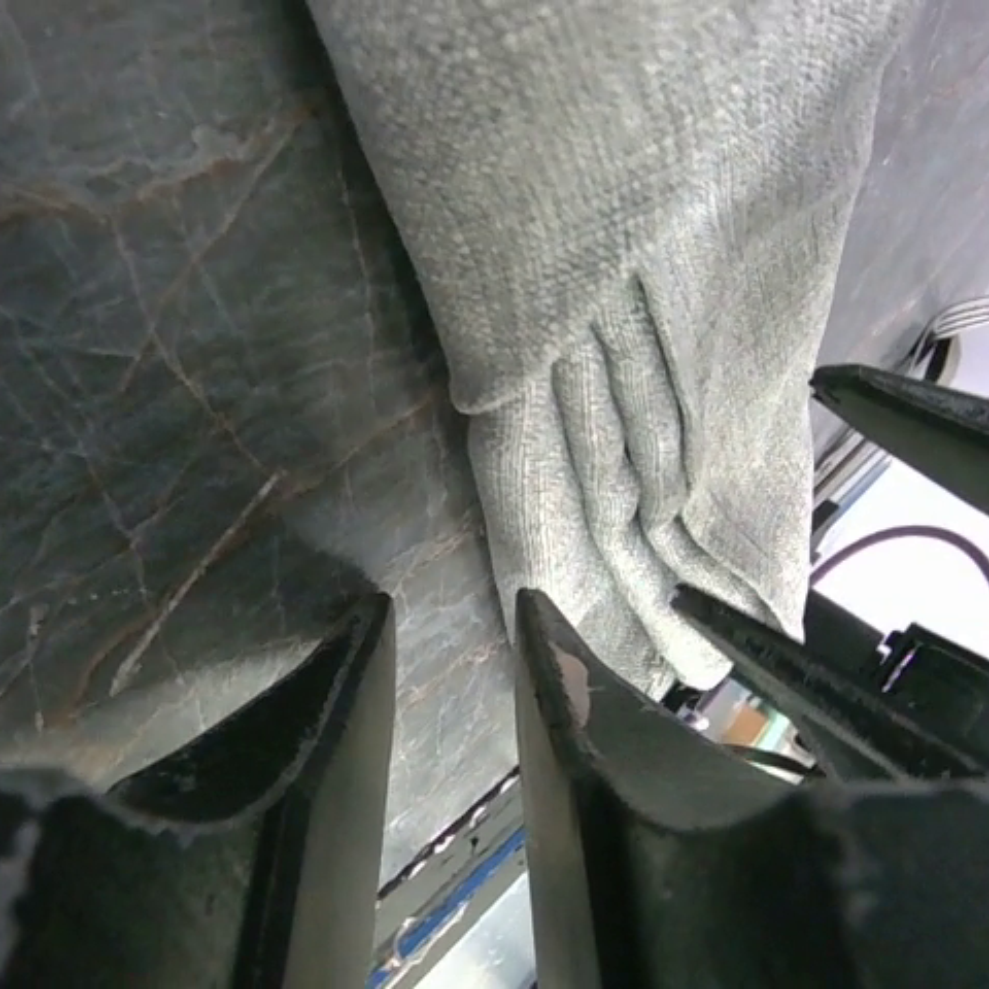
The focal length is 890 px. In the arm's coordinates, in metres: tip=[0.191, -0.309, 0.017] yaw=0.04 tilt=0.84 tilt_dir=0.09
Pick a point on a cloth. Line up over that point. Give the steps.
Cloth: at (619, 143)
Where the gripper would land: (406, 577)
Gap right in the picture ~ 0.018 m
Gap up in the picture ~ 0.077 m
Picture right, in the arm's axes = (cos(yaw), sin(yaw)) = (cos(0.04), sin(0.04)) = (0.999, 0.040)
Picture up, in the arm's axes = (-sin(yaw), cos(yaw)) = (-0.040, 0.999)
Move = gap right * picture right + gap up * picture up = 0.018 * (0.999, 0.040) + 0.077 * (-0.040, 0.999) = (0.015, 0.078) m
Goal = tip + move = (0.191, -0.309) + (0.015, 0.078) = (0.206, -0.231) m
Distance to move = sqrt(0.015**2 + 0.078**2) = 0.079 m
Lined up before the move (within 0.02 m)? 0.079 >= 0.02, so no
